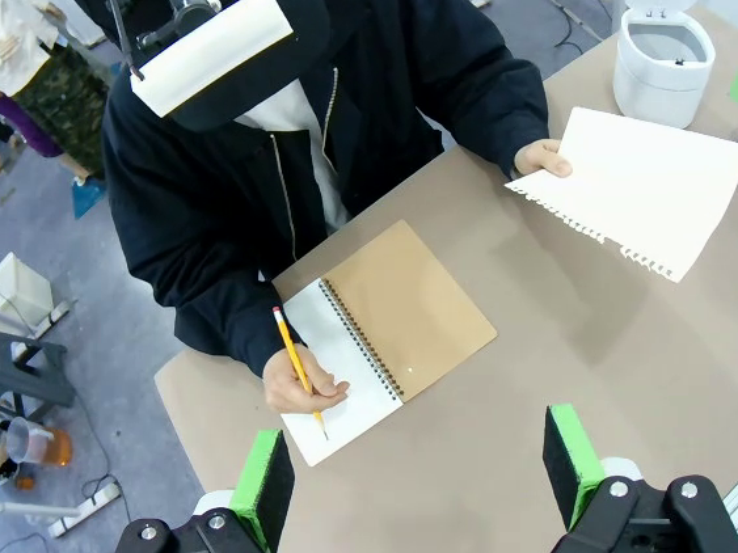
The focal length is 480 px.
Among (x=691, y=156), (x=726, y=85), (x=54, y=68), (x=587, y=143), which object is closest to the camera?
(x=691, y=156)

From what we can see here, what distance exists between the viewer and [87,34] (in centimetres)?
275.2

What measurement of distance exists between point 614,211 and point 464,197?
0.874 feet

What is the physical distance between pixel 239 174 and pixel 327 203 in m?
0.144

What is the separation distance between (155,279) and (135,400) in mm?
1296

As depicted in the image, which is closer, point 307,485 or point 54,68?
point 307,485

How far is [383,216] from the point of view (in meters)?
0.648

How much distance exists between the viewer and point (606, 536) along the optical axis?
0.233ft

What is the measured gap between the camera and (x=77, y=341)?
6.022ft

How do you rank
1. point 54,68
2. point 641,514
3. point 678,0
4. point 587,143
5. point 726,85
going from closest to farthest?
point 641,514 < point 587,143 < point 678,0 < point 726,85 < point 54,68

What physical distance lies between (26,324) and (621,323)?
7.781 ft

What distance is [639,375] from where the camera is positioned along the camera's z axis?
48.0 centimetres

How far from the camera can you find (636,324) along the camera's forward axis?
1.648 feet

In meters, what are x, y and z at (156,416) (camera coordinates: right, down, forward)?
(-0.790, 0.515, 1.590)

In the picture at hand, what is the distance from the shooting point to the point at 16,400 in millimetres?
1688

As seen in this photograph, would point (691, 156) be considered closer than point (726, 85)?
Yes

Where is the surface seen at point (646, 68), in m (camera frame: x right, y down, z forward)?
(0.356, -0.269, 0.496)

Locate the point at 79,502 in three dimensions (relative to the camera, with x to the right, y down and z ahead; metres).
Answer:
(-1.194, 0.921, 1.534)

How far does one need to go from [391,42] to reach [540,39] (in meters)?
1.661

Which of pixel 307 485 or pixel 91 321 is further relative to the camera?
pixel 91 321

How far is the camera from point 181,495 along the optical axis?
1445mm

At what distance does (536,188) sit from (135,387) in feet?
5.584

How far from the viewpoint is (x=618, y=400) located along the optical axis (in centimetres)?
47.7
